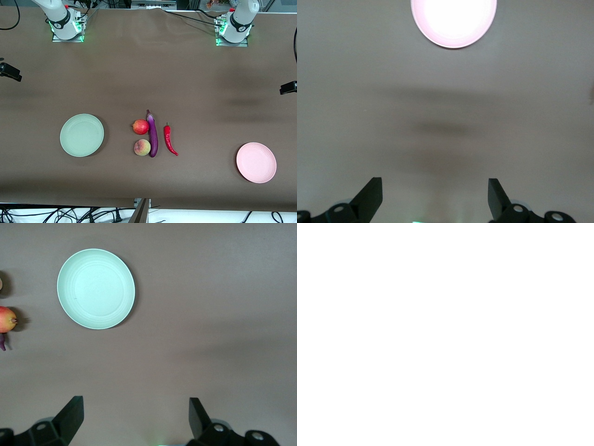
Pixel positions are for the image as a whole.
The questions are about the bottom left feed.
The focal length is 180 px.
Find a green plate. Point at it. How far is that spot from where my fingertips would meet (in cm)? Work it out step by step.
Where the fingertips would meet: at (137, 400), depth ≈ 16.4 cm
Green plate: at (96, 288), depth ≈ 53.4 cm
Forward = object depth − fingertip depth = 53.4 − 16.4 = 37.0 cm
Right of the fingertips ≈ -14.8 cm
Down from the fingertips ≈ -19.8 cm
Straight-line distance = √(forward² + right² + down²) = √(37.0² + (-14.8)² + (-19.8)²) = 44.5 cm
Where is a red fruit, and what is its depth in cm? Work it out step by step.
Location: (7, 319)
Edge pixels: (8, 308), (8, 331)
Size in the image = 331 − 308 = 23 px
Physical size ≈ 6.9 cm
Distance = focal length × physical size / size in the image = 180 × 6.9 / 23 = 54.0 cm
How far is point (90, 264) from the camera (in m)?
0.518
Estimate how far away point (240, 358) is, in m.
0.582
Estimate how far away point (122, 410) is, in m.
0.636
